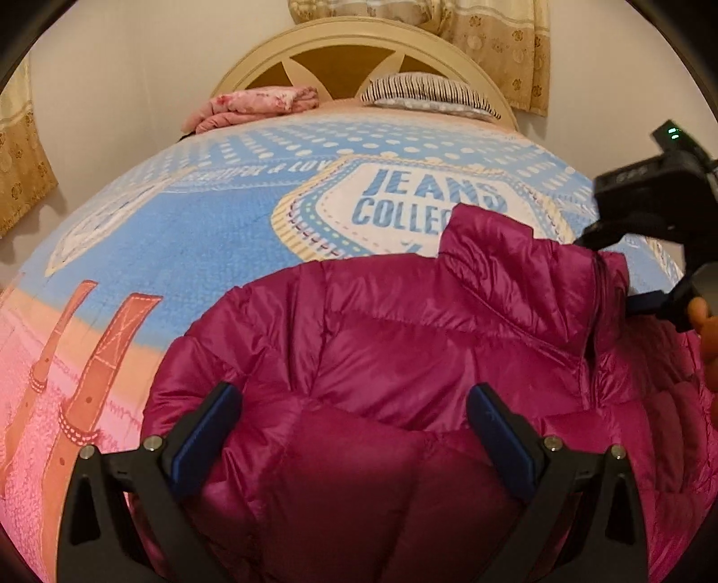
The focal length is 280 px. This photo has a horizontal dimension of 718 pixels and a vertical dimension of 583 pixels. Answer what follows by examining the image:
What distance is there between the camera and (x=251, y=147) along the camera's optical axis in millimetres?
503

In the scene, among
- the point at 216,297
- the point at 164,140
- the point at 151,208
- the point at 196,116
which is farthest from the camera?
the point at 164,140

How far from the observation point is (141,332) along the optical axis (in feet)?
0.525

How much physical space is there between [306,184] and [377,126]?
450 mm

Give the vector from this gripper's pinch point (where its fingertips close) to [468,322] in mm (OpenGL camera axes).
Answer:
(65, 26, -10)

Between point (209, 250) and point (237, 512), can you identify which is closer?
point (237, 512)

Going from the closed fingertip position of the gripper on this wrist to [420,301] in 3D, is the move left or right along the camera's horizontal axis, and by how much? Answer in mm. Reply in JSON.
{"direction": "right", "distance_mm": 38}

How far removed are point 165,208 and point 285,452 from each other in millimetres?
381

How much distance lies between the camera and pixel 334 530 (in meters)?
0.069

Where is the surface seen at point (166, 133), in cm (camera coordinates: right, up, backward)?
(-132.1, 123.9, -134.8)

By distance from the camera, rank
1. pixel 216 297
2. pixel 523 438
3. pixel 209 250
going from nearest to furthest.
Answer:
pixel 523 438 < pixel 216 297 < pixel 209 250

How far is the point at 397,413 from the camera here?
10.5 cm

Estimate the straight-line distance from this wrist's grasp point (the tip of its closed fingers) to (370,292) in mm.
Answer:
44

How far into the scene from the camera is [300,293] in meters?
0.135

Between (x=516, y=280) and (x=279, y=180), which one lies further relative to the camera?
(x=279, y=180)

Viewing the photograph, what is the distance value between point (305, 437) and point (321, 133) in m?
0.639

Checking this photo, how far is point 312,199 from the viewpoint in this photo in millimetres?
281

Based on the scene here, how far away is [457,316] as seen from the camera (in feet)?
0.463

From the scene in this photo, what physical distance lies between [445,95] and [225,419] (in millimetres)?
1348

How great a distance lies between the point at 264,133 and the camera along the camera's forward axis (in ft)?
2.025

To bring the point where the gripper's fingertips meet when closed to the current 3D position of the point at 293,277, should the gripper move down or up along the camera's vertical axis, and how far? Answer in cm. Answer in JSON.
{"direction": "up", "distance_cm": 4.9}

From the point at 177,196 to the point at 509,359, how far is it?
45.6 centimetres

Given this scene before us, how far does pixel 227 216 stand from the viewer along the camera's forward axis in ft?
0.881

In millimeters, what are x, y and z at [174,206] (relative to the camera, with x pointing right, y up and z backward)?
(-247, 139, -310)

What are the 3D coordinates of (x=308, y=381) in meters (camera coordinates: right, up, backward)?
(-0.017, -0.032, -0.110)

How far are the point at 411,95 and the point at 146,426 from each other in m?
1.336

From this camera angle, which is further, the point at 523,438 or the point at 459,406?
the point at 459,406
